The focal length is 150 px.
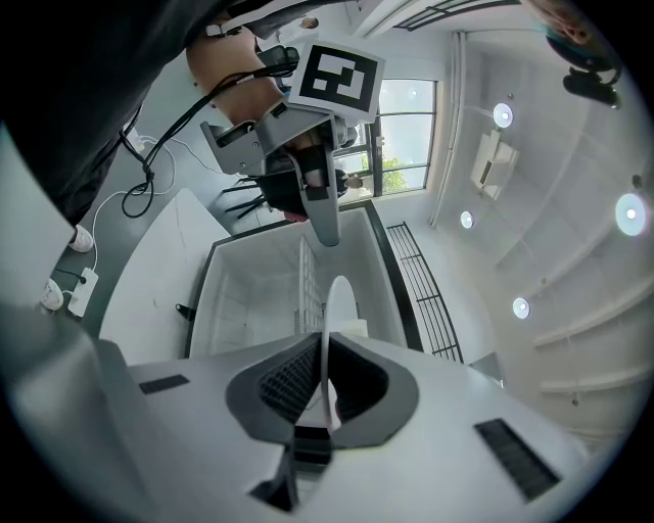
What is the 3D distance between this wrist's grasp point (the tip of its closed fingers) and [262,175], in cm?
14.4

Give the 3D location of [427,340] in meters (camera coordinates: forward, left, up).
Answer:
(3.289, -2.588, -2.136)

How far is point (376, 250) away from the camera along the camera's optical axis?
27.0cm

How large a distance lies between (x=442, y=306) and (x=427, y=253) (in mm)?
1742

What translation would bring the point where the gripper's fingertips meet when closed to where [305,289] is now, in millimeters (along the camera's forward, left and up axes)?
(215, 40, -14)

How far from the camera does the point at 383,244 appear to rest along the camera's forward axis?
0.272 metres

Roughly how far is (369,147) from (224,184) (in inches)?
151.48

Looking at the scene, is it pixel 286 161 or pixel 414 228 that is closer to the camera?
pixel 286 161

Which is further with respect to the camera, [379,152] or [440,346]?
[379,152]

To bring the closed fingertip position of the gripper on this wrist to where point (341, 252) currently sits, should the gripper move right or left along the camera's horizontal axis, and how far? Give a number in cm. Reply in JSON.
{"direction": "right", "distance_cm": 5.0}

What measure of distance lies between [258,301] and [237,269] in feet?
0.437

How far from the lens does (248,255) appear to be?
424mm

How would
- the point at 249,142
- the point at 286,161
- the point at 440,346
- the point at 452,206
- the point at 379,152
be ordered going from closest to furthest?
the point at 249,142, the point at 286,161, the point at 440,346, the point at 379,152, the point at 452,206

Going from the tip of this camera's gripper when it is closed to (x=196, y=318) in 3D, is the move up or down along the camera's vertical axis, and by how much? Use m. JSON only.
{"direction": "down", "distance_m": 0.087}

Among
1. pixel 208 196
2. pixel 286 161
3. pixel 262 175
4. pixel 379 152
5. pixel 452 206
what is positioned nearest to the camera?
pixel 262 175

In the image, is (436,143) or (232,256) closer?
(232,256)

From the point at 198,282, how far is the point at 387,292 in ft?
1.531

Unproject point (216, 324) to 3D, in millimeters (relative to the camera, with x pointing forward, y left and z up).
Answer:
(328, 285, -170)

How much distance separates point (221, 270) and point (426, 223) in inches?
245.45

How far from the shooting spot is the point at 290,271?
514mm

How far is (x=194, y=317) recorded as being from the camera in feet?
0.961

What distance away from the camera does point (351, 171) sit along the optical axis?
4.263m

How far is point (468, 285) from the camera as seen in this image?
3522 millimetres

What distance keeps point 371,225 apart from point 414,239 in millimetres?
5387

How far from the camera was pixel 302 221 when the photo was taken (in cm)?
19.5

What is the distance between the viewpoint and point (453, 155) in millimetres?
2952

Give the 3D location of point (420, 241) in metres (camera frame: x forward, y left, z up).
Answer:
(4.748, -3.155, 0.556)
